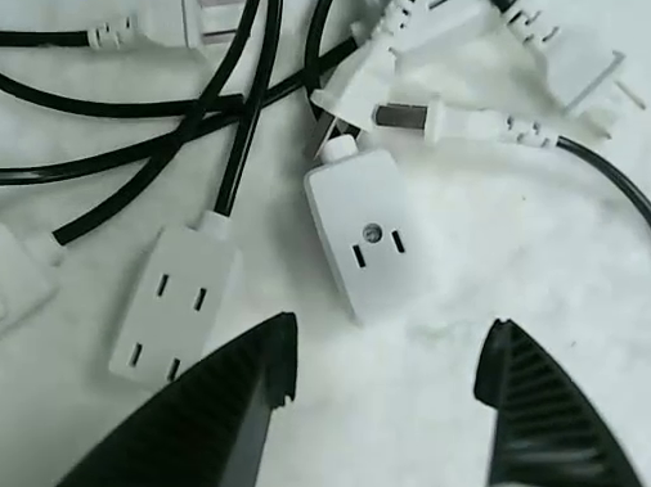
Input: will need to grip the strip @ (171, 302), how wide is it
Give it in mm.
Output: 26 millimeters.
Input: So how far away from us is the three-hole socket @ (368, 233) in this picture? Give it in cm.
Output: 17 centimeters.
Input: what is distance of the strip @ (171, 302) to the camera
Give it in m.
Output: 0.17 meters.
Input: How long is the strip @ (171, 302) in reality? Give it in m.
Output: 0.05 meters.
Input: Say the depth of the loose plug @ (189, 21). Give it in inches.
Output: 8 inches.
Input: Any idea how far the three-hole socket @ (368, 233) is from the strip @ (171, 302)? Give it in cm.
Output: 6 centimeters.
